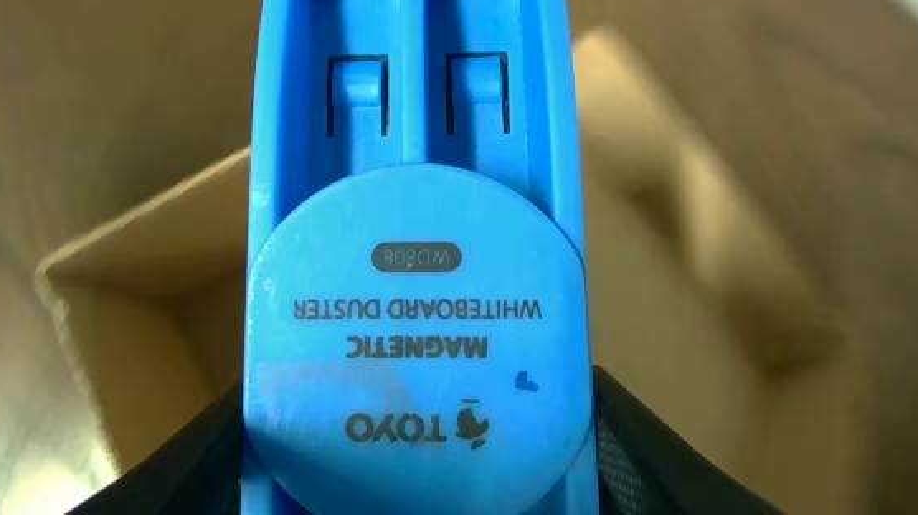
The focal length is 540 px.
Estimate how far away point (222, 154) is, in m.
0.294
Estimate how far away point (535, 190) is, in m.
0.088
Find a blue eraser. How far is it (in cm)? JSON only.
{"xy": [418, 375], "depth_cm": 7.4}
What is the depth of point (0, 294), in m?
0.269
